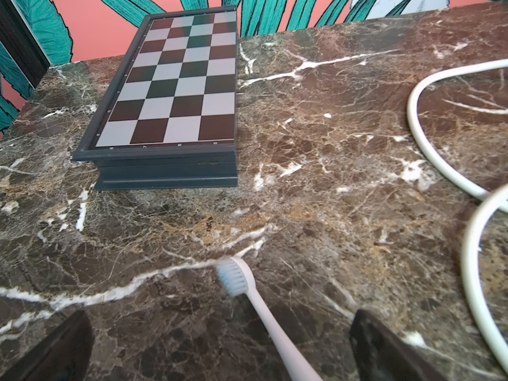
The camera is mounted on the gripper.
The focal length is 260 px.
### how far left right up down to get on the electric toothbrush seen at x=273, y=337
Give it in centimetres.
right 2.8, down 4.4

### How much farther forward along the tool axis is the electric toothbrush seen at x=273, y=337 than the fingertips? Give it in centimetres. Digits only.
2.4

